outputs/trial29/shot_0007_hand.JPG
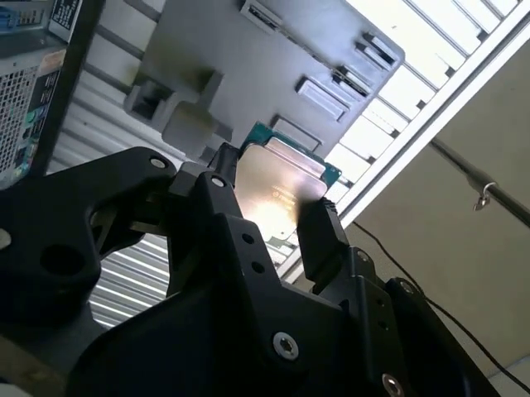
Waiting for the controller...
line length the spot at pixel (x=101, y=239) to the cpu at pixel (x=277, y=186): 8 centimetres
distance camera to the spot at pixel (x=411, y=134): 37 centimetres
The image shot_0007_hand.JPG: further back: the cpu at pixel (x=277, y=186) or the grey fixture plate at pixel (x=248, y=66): the grey fixture plate
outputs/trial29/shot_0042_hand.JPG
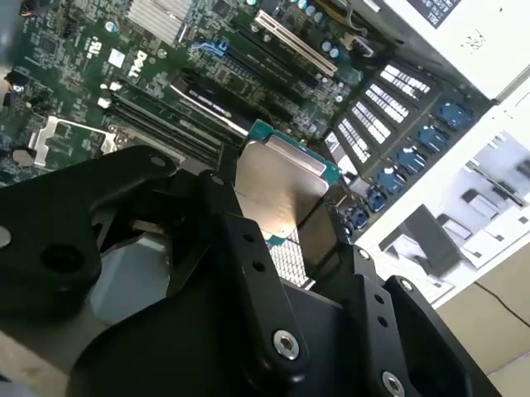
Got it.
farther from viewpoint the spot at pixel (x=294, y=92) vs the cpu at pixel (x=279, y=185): the spot at pixel (x=294, y=92)
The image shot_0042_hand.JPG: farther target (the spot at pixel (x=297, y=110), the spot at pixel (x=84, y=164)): the spot at pixel (x=297, y=110)
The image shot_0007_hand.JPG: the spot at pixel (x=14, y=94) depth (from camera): 26 centimetres
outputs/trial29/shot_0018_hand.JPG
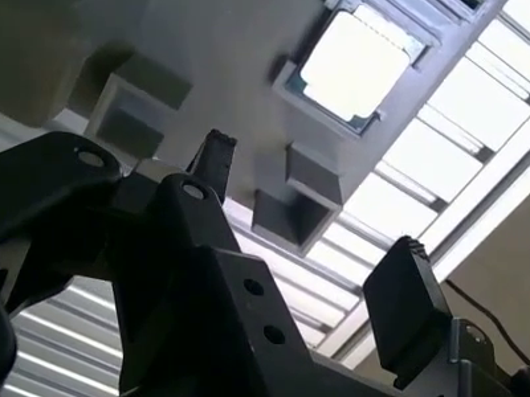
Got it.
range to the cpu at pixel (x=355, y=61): 25 centimetres
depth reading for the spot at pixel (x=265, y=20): 26 centimetres
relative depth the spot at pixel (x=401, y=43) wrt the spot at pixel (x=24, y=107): 11 centimetres
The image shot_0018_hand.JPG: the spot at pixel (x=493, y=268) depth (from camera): 131 centimetres
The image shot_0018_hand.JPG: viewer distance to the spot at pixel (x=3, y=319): 6 centimetres
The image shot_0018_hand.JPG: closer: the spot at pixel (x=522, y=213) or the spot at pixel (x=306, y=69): the spot at pixel (x=306, y=69)
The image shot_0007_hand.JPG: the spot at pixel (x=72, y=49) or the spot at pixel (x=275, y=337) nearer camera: the spot at pixel (x=275, y=337)
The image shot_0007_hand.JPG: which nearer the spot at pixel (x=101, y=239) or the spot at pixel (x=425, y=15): the spot at pixel (x=101, y=239)
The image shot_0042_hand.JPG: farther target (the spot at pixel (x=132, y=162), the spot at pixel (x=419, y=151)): the spot at pixel (x=419, y=151)
